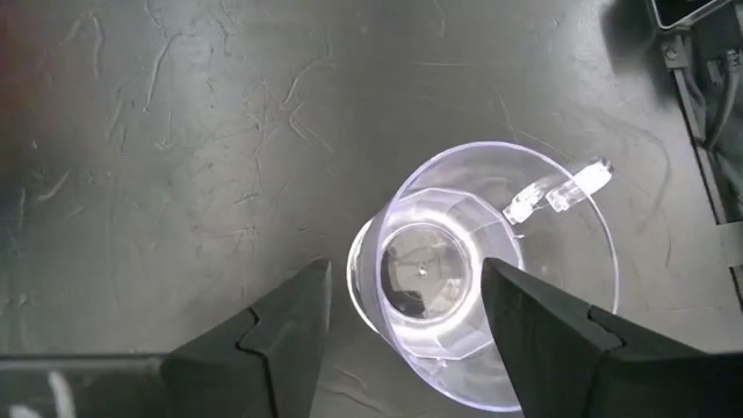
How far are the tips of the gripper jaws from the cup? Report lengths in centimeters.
~6.7 cm.

